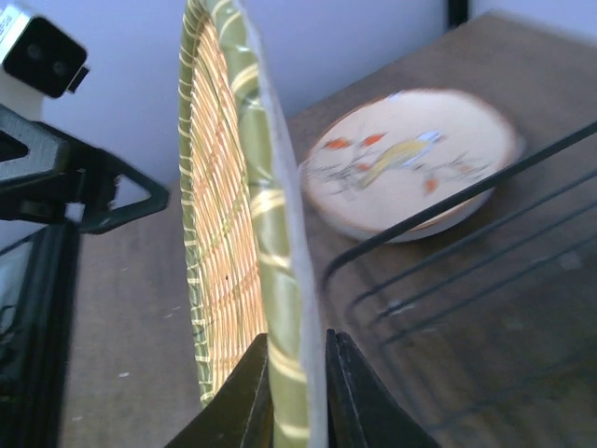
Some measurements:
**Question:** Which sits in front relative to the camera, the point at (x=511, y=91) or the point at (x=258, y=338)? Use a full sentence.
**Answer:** Of the point at (x=511, y=91) and the point at (x=258, y=338), the one in front from the camera's view is the point at (x=258, y=338).

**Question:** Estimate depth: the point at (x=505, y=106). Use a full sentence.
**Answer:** The point at (x=505, y=106) is at a depth of 409 millimeters.

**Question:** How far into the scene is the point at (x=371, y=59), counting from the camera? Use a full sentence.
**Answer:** The distance from the camera to the point at (x=371, y=59) comes out to 612 millimeters.

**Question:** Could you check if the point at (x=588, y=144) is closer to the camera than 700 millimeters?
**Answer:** yes

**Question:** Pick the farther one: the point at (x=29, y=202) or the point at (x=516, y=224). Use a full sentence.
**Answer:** In terms of distance to the camera, between the point at (x=29, y=202) and the point at (x=516, y=224) the larger belongs to the point at (x=516, y=224).

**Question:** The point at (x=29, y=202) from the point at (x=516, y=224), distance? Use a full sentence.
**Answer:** From the point at (x=29, y=202) to the point at (x=516, y=224) it is 379 millimeters.

